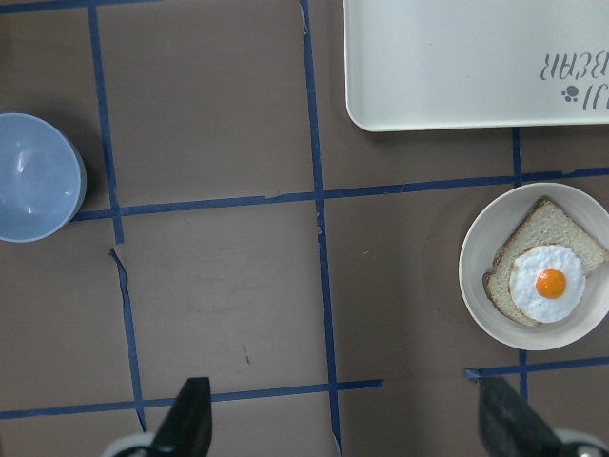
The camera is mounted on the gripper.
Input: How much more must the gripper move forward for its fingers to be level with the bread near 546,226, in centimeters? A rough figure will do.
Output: 36 cm
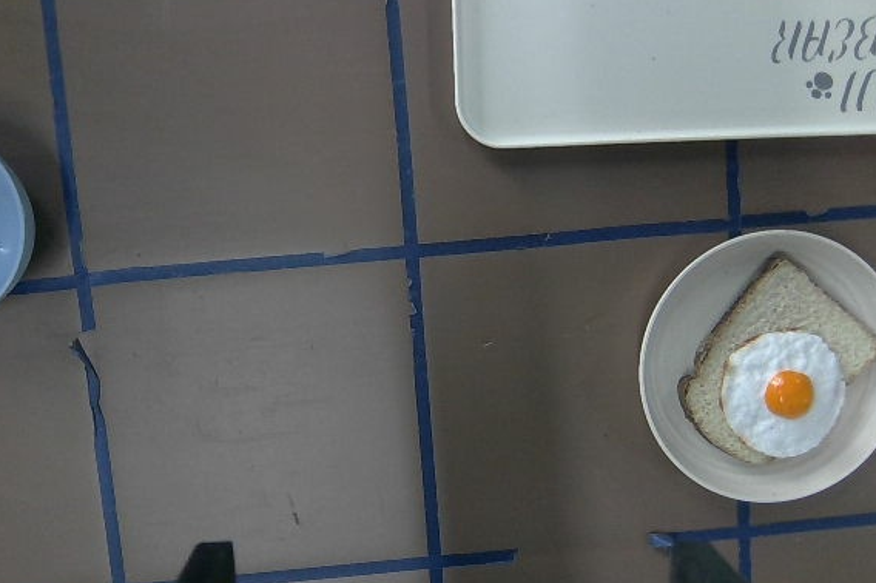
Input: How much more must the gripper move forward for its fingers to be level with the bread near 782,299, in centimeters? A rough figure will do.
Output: 36 cm
